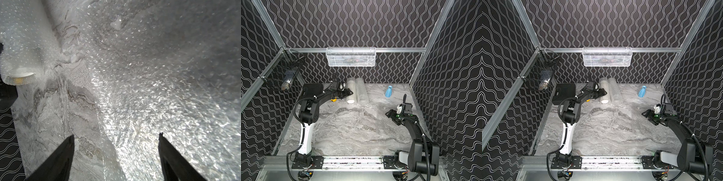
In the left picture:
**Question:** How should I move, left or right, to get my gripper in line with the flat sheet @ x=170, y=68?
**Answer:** The answer is right.

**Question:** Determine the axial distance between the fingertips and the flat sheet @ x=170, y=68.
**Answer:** Something like 0.072 metres.

